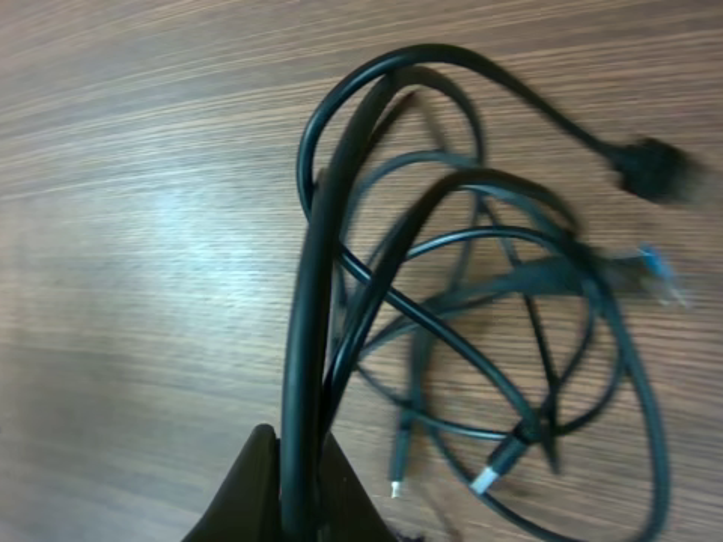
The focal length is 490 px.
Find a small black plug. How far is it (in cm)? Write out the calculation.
Pixel: (655, 166)
Endpoints: (643, 198), (667, 143)
Size in the image = sqrt((667 - 643)**2 + (198 - 143)**2) = 60 px
Real size ~ 2.3 cm
Distance from the camera = focal length * real size / size in the image = 490 * 2.3 / 60 = 18.8 cm
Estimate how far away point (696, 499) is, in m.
0.174
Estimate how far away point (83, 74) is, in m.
0.329
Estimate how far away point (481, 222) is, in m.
0.213
